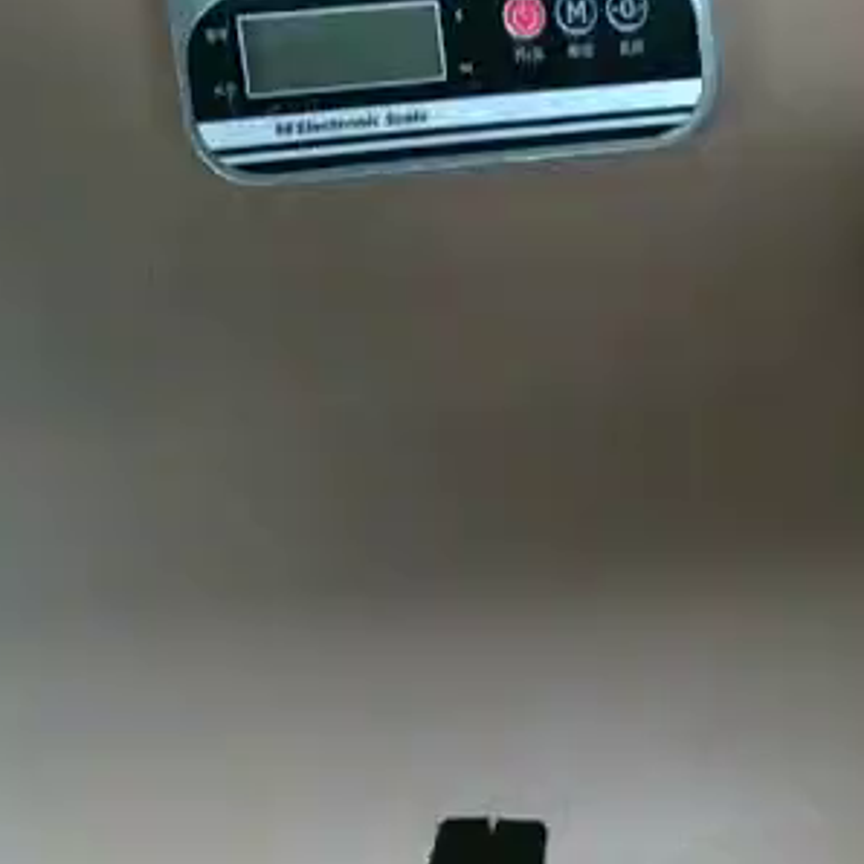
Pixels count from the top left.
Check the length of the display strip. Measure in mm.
54 mm
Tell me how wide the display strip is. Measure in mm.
23 mm
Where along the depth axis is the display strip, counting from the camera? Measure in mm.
304 mm
